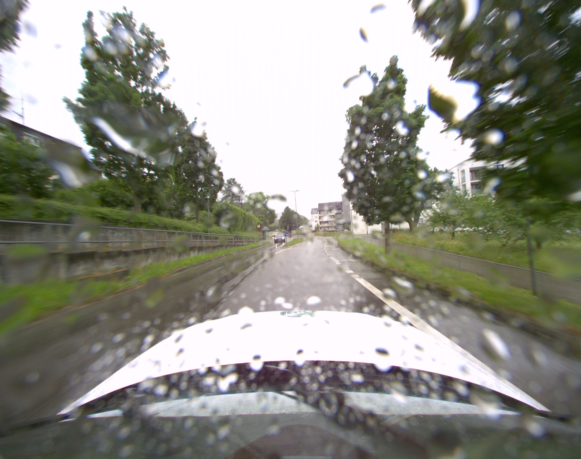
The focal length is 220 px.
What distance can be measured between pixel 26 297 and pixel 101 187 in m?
16.6

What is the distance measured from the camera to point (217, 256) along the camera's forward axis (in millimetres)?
14883

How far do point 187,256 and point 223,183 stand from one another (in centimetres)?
1484

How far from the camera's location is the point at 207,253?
50.5 ft

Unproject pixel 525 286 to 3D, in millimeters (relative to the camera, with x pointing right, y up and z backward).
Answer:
(10769, -2704, -10130)

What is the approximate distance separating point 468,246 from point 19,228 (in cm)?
2650

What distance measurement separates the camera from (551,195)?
13.7ft

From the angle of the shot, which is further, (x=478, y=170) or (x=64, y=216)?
(x=64, y=216)

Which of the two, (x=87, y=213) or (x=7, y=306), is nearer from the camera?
(x=7, y=306)

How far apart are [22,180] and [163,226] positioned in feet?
22.5

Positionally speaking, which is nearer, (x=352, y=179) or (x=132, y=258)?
(x=132, y=258)

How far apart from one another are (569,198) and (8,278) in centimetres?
1229

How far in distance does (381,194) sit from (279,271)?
7.02 metres

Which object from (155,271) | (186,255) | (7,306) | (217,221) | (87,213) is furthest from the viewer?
(217,221)

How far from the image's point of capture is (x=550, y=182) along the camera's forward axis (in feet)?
12.9

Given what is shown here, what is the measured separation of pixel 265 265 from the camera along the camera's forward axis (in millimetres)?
10302

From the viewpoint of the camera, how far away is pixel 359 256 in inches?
468

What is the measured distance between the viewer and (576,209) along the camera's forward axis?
454 cm

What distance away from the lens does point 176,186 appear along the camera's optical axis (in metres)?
23.3

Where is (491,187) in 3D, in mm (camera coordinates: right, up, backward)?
(3601, 729, -3978)

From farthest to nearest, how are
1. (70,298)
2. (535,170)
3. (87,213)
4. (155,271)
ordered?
1. (87,213)
2. (155,271)
3. (70,298)
4. (535,170)

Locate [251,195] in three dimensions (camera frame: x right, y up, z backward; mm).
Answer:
(-15006, 11232, -76337)

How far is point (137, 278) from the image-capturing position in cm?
814
